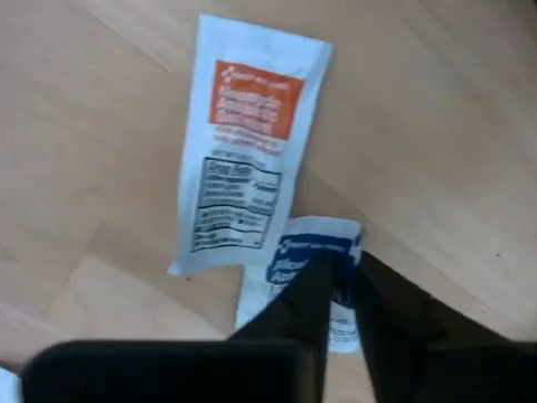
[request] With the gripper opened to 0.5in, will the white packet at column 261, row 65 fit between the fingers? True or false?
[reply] false
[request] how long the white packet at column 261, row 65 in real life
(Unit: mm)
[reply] 59mm, roughly.
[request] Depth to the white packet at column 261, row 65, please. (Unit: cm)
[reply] I'd estimate 7.6cm.
